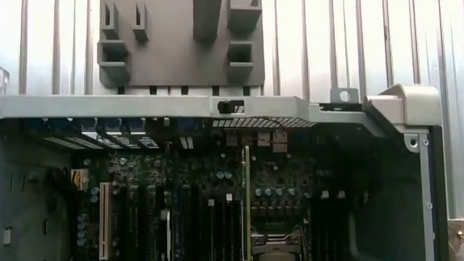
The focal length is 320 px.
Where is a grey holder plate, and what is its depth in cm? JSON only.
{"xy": [162, 12], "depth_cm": 40.6}
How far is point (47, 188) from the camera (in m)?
0.313
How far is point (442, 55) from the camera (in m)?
0.444
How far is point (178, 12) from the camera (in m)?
0.408
